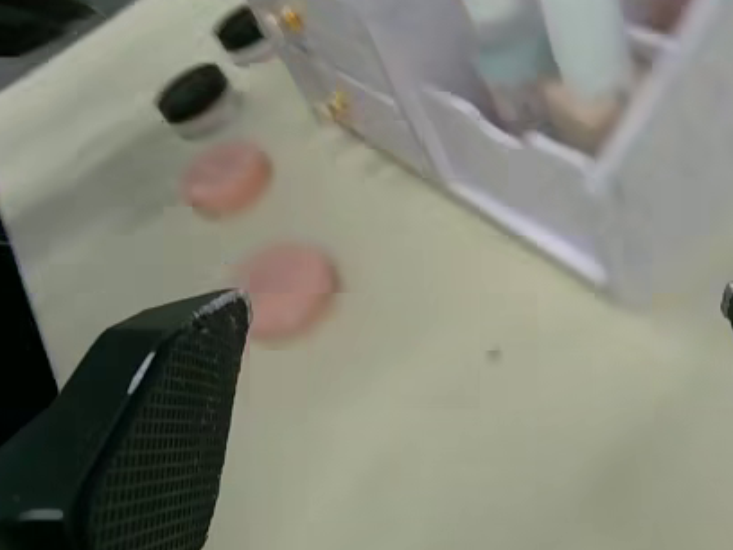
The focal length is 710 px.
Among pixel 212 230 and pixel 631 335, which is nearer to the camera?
pixel 631 335

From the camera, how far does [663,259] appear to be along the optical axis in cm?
25.6

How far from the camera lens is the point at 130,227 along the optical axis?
0.47m

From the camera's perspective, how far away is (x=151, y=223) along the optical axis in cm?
46.0

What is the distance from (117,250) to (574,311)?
0.989 ft

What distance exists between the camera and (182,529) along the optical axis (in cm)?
7.7

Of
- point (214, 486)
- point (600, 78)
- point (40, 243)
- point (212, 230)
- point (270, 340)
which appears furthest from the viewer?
point (40, 243)

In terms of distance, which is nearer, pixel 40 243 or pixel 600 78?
pixel 600 78

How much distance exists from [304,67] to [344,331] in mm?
169

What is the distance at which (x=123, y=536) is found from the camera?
0.210ft

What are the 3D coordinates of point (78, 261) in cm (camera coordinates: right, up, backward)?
(-18.5, 0.9, -46.9)

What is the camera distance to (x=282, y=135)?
0.46 meters

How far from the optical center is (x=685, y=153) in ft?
0.77

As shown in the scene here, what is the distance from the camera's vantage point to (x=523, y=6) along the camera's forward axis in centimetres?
24.5

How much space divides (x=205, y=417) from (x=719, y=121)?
0.22m

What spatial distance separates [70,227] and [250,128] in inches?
5.62

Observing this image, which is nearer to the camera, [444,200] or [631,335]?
[631,335]

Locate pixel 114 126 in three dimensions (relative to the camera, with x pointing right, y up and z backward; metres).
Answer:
(-0.207, 0.122, -0.593)

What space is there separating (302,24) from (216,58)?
0.892 feet

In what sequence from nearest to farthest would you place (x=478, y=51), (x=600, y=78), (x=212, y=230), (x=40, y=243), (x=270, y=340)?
(x=600, y=78), (x=478, y=51), (x=270, y=340), (x=212, y=230), (x=40, y=243)

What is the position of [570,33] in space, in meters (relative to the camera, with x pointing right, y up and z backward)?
(0.065, 0.077, -0.218)

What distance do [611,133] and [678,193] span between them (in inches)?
1.35

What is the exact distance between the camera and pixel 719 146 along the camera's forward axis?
242 millimetres
